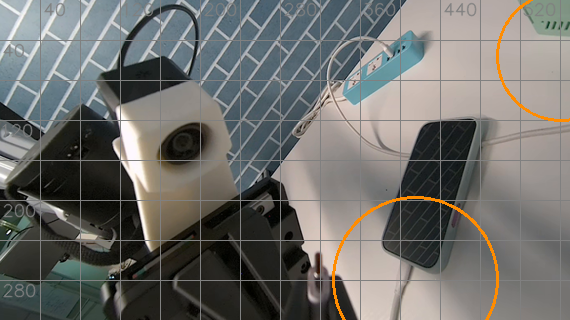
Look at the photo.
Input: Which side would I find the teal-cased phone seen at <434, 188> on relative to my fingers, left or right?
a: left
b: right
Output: b
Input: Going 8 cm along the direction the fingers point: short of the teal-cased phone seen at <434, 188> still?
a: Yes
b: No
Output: a
